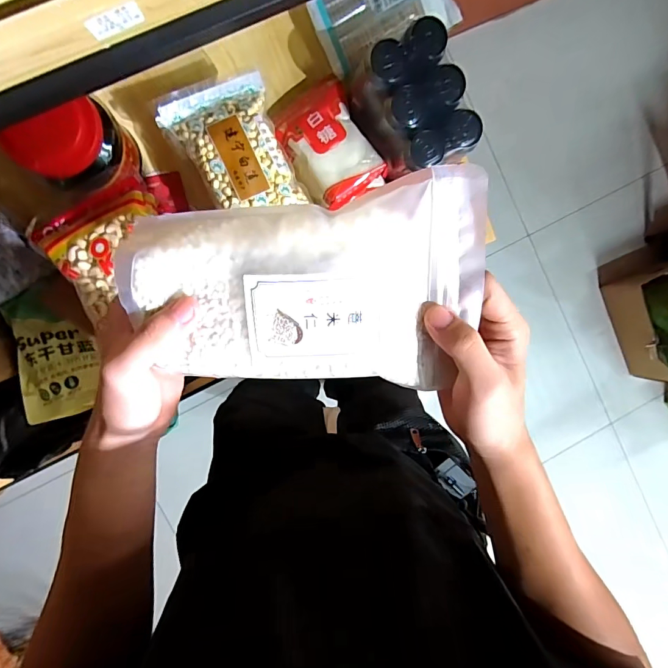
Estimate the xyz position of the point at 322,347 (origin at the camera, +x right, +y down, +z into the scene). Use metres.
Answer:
(-0.007, 0.008, 0.244)

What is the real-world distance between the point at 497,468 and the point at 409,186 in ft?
0.65

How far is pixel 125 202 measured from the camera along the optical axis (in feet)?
1.72

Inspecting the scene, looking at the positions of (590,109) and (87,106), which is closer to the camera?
(87,106)

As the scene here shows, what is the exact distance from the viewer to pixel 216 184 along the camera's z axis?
559 millimetres

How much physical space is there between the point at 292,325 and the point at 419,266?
84mm

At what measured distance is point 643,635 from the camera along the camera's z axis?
1.44m

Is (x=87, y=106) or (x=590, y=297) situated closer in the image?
(x=87, y=106)

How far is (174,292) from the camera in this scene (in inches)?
9.26

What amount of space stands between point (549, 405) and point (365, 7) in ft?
4.29

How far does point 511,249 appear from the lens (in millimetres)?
1340

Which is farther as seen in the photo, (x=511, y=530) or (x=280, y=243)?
(x=511, y=530)

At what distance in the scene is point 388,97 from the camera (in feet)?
1.90

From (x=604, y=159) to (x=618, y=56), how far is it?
29.1cm

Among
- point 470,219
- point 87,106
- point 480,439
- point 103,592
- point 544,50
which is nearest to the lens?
point 470,219

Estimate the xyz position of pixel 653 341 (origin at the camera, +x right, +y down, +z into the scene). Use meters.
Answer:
(0.964, 0.023, 1.229)

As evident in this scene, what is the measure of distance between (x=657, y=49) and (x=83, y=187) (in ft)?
5.36

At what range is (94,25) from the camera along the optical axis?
29.6 cm

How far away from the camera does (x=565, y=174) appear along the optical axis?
1.37m

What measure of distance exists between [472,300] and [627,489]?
62.09 inches

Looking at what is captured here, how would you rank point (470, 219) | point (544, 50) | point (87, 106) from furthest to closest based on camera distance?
point (544, 50)
point (87, 106)
point (470, 219)

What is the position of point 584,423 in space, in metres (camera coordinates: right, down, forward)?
(0.868, 0.308, 1.407)

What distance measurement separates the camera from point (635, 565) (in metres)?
1.43
